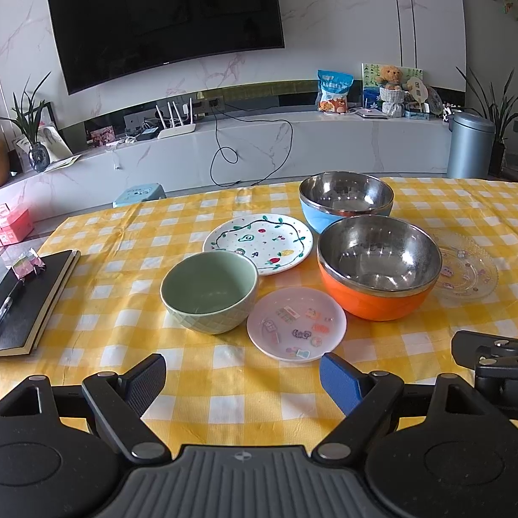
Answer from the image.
Operator: If you kept only the pixel columns with index above width / 2, would the black notebook still be visible? Format: JSON
Robot: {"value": "no"}
Operator: Rotate the picture 90 degrees anticlockwise: which edge, top or bottom, is the black notebook now closer to? Format: JSON
Robot: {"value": "bottom"}
